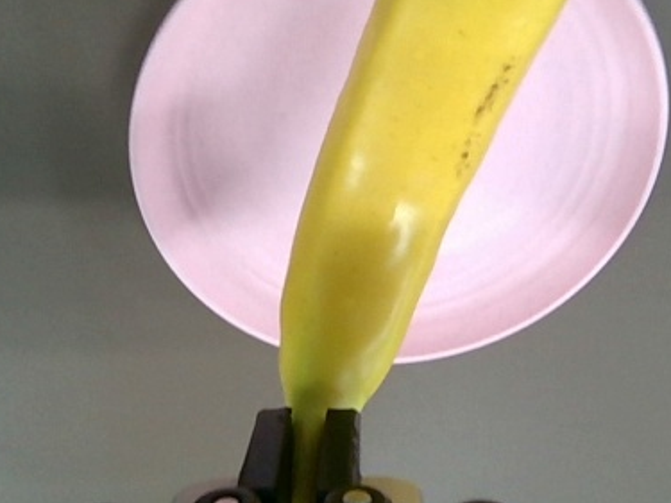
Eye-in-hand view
Question: Do you see a pale pink plate anywhere?
Answer: Yes

Question: Checking: how far is the surface at (76, 296) from my camera right now?
Answer: 31.0 centimeters

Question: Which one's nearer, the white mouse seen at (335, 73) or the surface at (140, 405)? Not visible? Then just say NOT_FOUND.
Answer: NOT_FOUND

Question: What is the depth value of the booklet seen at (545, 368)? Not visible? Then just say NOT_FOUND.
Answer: NOT_FOUND

Question: Point to the long yellow banana, then give the depth in centimetres. Not visible? Then just say NOT_FOUND.
Answer: (464, 76), 12.3 centimeters

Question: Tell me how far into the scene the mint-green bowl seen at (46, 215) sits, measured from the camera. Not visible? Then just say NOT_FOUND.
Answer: NOT_FOUND

